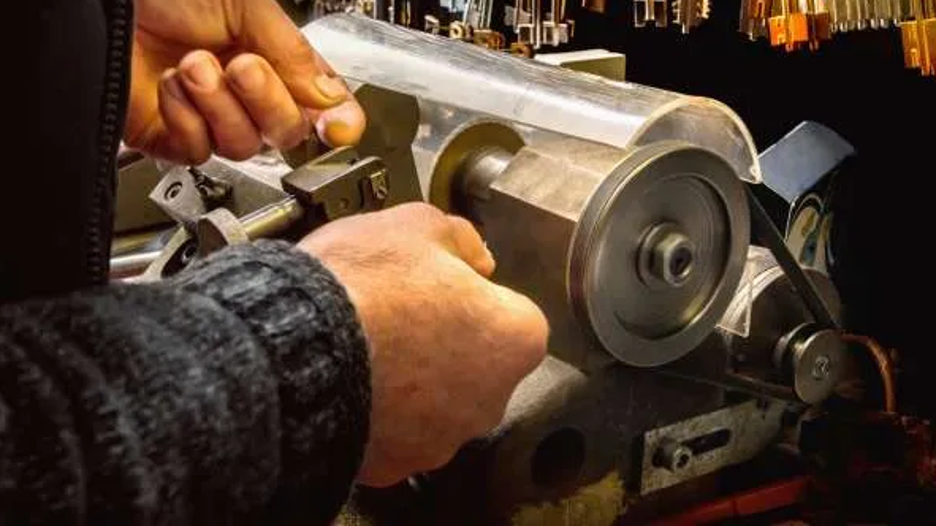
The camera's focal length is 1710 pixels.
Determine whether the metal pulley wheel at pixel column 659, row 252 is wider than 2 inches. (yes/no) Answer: Yes.
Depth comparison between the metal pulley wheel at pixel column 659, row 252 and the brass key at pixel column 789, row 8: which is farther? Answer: The brass key.
